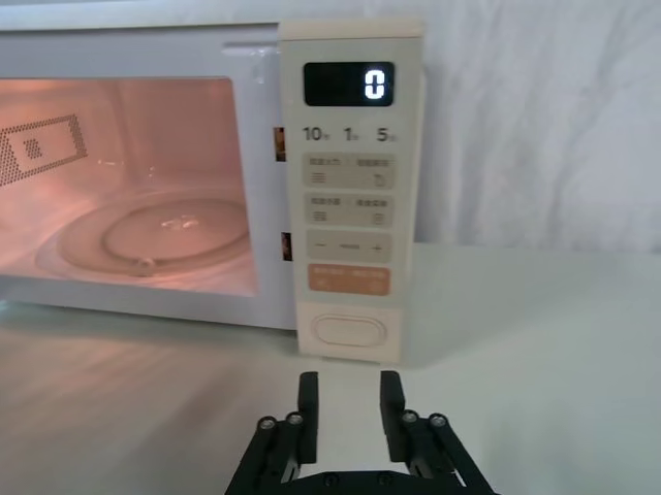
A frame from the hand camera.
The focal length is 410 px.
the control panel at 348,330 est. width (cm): 8
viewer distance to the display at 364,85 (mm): 230
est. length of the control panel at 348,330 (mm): 233
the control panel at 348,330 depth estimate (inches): 12
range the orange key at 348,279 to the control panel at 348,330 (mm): 45
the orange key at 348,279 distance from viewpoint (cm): 29
